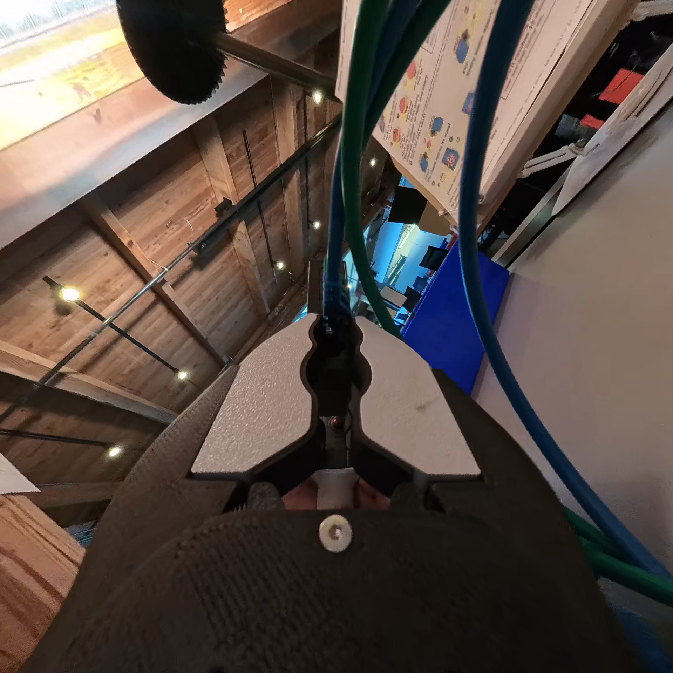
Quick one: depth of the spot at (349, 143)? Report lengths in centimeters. Around 8 centimeters.
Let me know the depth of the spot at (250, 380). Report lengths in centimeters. About 9 centimeters.
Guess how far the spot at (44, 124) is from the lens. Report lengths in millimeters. Its depth is about 1444 millimeters.
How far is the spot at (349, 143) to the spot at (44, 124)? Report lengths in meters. Best guess: 2.27 meters.
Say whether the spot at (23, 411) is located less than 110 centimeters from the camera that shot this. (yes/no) No.
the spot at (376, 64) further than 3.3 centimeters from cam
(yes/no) Yes.
